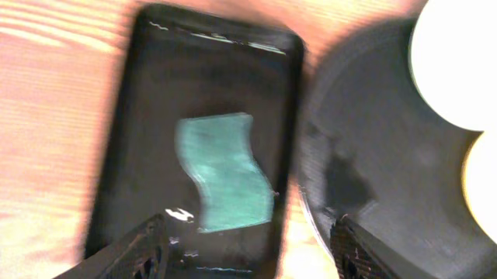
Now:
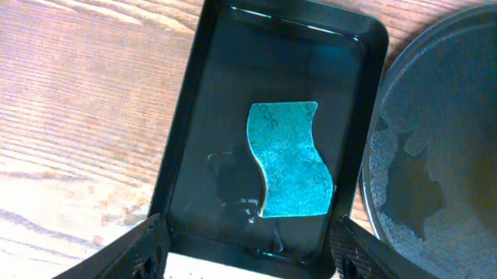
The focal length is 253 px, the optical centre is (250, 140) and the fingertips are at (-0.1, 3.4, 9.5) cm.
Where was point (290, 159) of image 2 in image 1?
[226, 172]
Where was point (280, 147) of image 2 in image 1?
[216, 161]
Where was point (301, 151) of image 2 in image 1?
[238, 163]
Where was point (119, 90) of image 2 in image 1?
[43, 116]
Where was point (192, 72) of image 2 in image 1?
[122, 93]
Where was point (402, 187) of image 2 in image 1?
[338, 186]
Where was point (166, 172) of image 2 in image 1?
[102, 197]
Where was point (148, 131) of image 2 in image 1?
[78, 157]
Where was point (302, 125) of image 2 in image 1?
[237, 138]
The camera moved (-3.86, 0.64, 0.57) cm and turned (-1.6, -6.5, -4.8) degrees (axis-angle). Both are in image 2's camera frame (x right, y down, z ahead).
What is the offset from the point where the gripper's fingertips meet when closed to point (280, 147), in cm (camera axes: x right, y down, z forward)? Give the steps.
Match in image 1: (216, 161)
Lens distortion: small
With the camera's turn undone = (216, 161) rotated by (1.6, 6.5, 4.8) degrees = (244, 152)
Parallax in x = 244 - 280 = -36 px
Pixels from centre = 244 - 250 = -6 px
Depth = (focal length * move right - pixels from centre * move ahead) / parallax = (253 * (-3.86) - (-6) * 0.57) / (-36) = (-976.58 - (-3.42)) / (-36) = -973.16 / (-36) = 27.0 cm
Right of the camera = (x - centre x) * depth / focal length = (280 - 250) * 27.0 / 253 = 3.2 cm
Down from the camera = (y - centre y) * depth / focal length = (147 - 140) * 27.0 / 253 = 0.7 cm
Offset = (right, down, depth) - fingertips = (3.2, 0.7, 27.0) - (-0.1, 3.4, 9.5) = (3.3, -2.7, 17.5) cm
Between the fingers? no
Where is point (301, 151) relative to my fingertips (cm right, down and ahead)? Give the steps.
Match in image 1: (238, 163)
Lens distortion: small
With the camera's turn undone = (238, 163) rotated by (1.6, 6.5, 4.8) degrees = (265, 156)
Parallax in x = 265 - 301 = -36 px
Pixels from centre = 265 - 250 = 15 px
Depth = (focal length * move right - pixels from centre * move ahead) / parallax = (253 * (-3.86) - 15 * 0.57) / (-36) = (-976.58 - 8.55) / (-36) = -985.13 / (-36) = 27.4 cm
Right of the camera = (x - centre x) * depth / focal length = (301 - 250) * 27.4 / 253 = 5.5 cm
Down from the camera = (y - centre y) * depth / focal length = (151 - 140) * 27.4 / 253 = 1.2 cm
Offset = (right, down, depth) - fingertips = (5.5, 1.2, 27.4) - (-0.1, 3.4, 9.5) = (5.6, -2.2, 17.9) cm
Between the fingers? no
